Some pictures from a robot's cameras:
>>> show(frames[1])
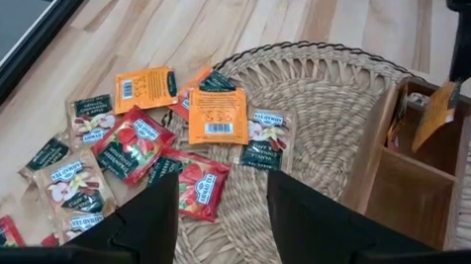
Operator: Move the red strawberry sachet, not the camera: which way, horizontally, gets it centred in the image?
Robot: right
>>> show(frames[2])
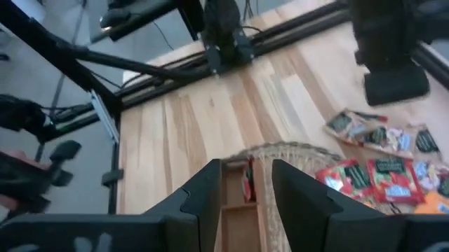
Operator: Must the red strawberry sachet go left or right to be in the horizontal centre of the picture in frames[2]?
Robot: left
